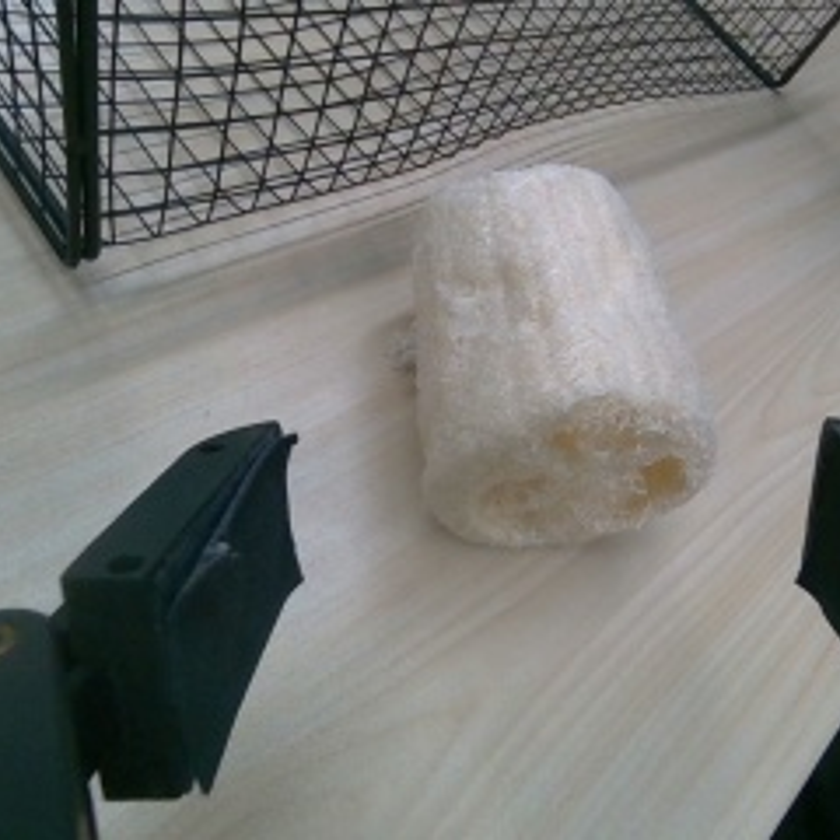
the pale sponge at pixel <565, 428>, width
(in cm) 5.8
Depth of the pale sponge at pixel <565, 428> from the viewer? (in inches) 5.8
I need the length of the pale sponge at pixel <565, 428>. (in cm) 9.1
